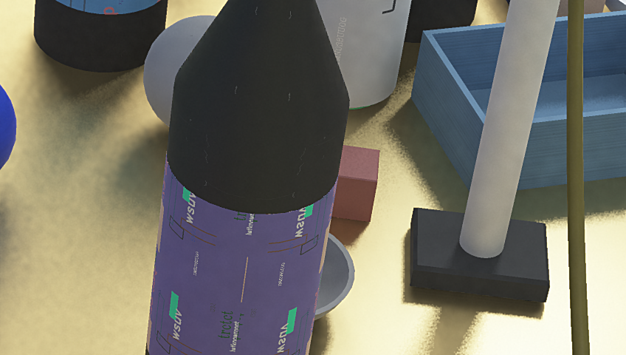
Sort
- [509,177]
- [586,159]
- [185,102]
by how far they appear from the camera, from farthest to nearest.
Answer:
[586,159] → [509,177] → [185,102]

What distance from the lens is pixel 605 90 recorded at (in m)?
1.32

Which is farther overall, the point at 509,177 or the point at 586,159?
the point at 586,159

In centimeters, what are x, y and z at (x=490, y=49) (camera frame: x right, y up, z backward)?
(10.2, 7.3, -129.3)

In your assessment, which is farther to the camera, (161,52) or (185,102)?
(161,52)

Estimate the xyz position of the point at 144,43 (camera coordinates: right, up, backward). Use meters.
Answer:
(-0.096, 0.076, -1.282)

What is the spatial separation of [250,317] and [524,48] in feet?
0.67

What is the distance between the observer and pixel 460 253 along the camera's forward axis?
3.837ft

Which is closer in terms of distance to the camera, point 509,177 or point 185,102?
point 185,102

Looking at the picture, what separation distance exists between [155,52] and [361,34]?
0.12m

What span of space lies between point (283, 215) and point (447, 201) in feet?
0.92

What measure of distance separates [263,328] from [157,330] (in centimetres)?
5.5

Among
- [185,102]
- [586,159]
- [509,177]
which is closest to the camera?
[185,102]

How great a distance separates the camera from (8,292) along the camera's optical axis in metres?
1.12

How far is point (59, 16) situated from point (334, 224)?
204 mm

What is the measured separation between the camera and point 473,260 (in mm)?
1166

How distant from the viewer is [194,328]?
100.4 centimetres

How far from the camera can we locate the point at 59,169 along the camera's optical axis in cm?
120.7

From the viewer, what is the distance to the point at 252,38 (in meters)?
0.93

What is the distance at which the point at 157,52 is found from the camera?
1212 millimetres

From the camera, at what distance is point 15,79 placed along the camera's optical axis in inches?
49.84

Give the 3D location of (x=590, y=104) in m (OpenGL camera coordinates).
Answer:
(0.162, 0.042, -1.312)

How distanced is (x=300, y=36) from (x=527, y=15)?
0.608ft
